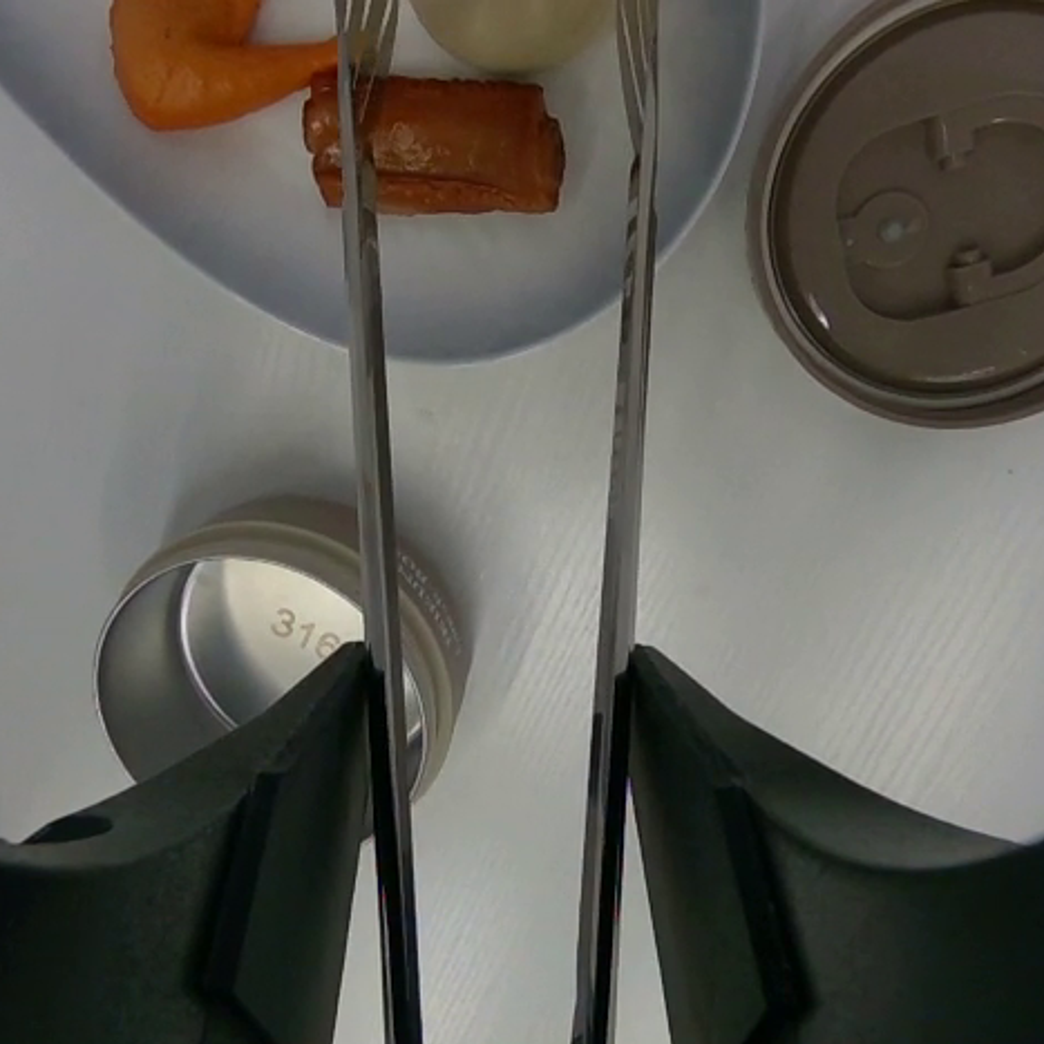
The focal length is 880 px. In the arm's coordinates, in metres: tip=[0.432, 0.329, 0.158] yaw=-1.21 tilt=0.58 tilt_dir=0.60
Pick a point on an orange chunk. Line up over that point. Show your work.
Orange chunk: pixel (197, 63)
Going straight down, the gripper lands at: (570, 474)
Error right in the image ~ -0.099 m
Error up in the image ~ 0.117 m
Image right, in the arm's axes = (cos(yaw), sin(yaw)) = (cos(-1.21), sin(-1.21)) = (0.353, -0.936)
Image up, in the arm's axes = (-sin(yaw), cos(yaw)) = (0.936, 0.353)
Move = error right * image right + error up * image up = -0.099 * (0.353, -0.936) + 0.117 * (0.936, 0.353) = (0.075, 0.134) m
New position = tip + move = (0.432, 0.329) + (0.075, 0.134) = (0.507, 0.463) m
Length of the move = sqrt(0.075**2 + 0.134**2) = 0.154 m
Lined up to begin with (within 0.02 m)? 0.154 >= 0.02, so no
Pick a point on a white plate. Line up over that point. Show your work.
White plate: pixel (454, 314)
Going straight down, the gripper lands at: (570, 474)
Error right in the image ~ -0.032 m
Error up in the image ~ 0.052 m
Image right, in the arm's axes = (cos(yaw), sin(yaw)) = (cos(-1.21), sin(-1.21)) = (0.353, -0.936)
Image up, in the arm's axes = (-sin(yaw), cos(yaw)) = (0.936, 0.353)
Move = error right * image right + error up * image up = -0.032 * (0.353, -0.936) + 0.052 * (0.936, 0.353) = (0.037, 0.048) m
New position = tip + move = (0.432, 0.329) + (0.037, 0.048) = (0.469, 0.377) m
Length of the move = sqrt(0.037**2 + 0.048**2) = 0.061 m
Lined up to begin with (within 0.02 m)? 0.061 >= 0.02, so no
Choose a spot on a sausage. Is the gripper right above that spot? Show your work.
Sausage: pixel (454, 146)
Going straight down, the gripper lands at: (570, 474)
Error right in the image ~ -0.029 m
Error up in the image ~ 0.095 m
Image right, in the arm's axes = (cos(yaw), sin(yaw)) = (cos(-1.21), sin(-1.21)) = (0.353, -0.936)
Image up, in the arm's axes = (-sin(yaw), cos(yaw)) = (0.936, 0.353)
Move = error right * image right + error up * image up = -0.029 * (0.353, -0.936) + 0.095 * (0.936, 0.353) = (0.079, 0.061) m
New position = tip + move = (0.432, 0.329) + (0.079, 0.061) = (0.511, 0.390) m
Length of the move = sqrt(0.079**2 + 0.061**2) = 0.100 m
Lined up (within 0.02 m)? 0.100 >= 0.02, so no
